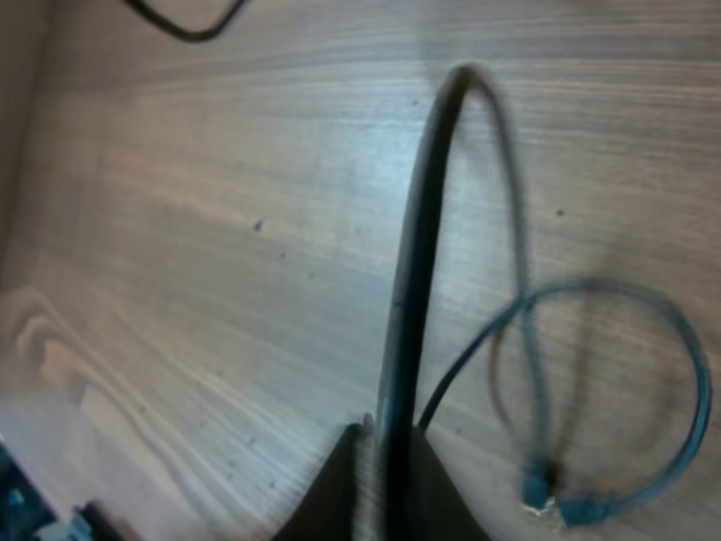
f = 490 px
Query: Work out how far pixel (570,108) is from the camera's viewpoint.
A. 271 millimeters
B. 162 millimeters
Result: A. 271 millimeters
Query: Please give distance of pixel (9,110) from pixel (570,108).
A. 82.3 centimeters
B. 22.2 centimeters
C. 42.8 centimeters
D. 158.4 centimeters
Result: A. 82.3 centimeters
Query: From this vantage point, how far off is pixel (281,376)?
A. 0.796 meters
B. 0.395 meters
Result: B. 0.395 meters
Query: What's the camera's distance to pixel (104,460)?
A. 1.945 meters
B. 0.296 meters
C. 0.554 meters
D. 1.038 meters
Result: C. 0.554 meters
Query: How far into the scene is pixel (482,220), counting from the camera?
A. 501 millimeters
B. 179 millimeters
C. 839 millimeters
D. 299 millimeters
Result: D. 299 millimeters
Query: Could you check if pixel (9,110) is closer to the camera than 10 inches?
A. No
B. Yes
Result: A. No
